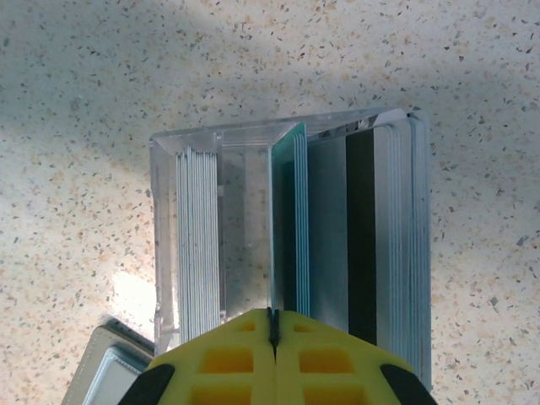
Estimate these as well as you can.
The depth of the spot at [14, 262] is 20.8 cm.
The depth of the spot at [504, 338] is 15.9 cm.
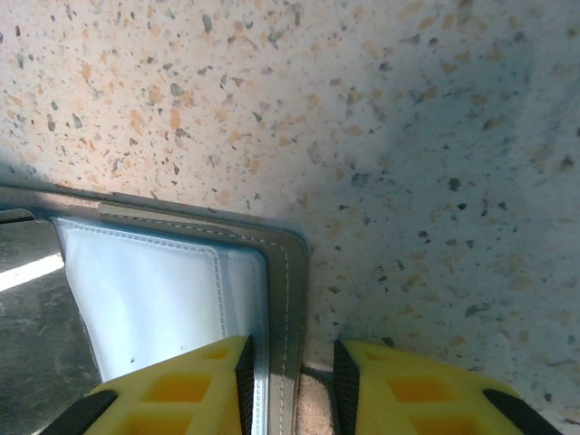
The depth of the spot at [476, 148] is 6.4 cm.
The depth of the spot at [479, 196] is 6.6 cm.
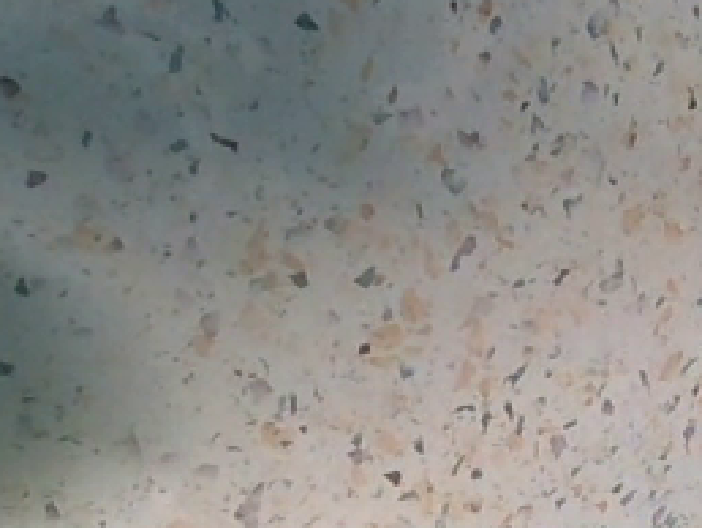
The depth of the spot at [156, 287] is 11.1 cm.
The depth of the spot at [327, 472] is 12.7 cm.
